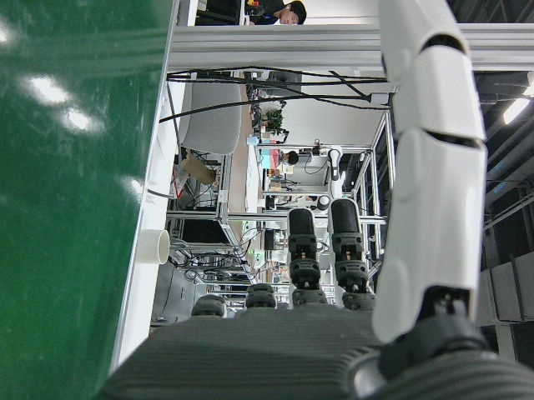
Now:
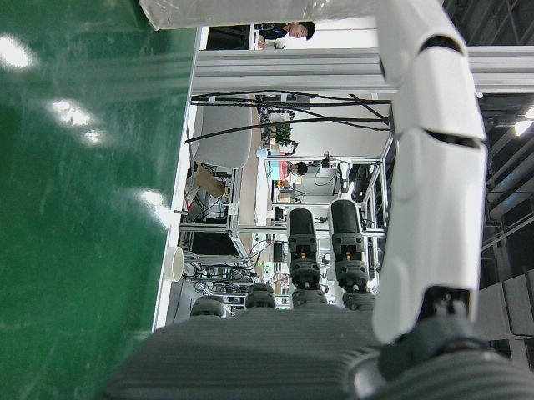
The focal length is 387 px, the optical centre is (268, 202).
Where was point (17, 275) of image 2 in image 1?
out of view
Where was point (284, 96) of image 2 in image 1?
[269, 73]
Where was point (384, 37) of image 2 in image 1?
on the gripper
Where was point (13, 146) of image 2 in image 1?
out of view
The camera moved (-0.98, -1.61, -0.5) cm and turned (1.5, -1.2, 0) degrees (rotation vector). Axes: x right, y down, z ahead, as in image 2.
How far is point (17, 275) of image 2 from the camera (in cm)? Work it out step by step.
In image 1: out of view, so can't triangulate
Depth by eye ≈ 13.3 cm
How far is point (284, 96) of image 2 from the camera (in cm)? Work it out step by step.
In image 1: (269, 73)
Lens distortion: small
Without the rotation = (269, 73) rotated by (-1.5, 1.2, 0) degrees = (277, 84)
Parallax in y = 84 − 96 = -12 px
Pixels from centre = 84 − 202 = -118 px
Depth = (focal length × move down − pixels from centre × move ahead) ÷ parallax = (387 × (-1.61) − (-118) × (-0.5)) ÷ (-12) = (-623.07 − 59) ÷ (-12) = -682.07 ÷ (-12) = 56.8 cm
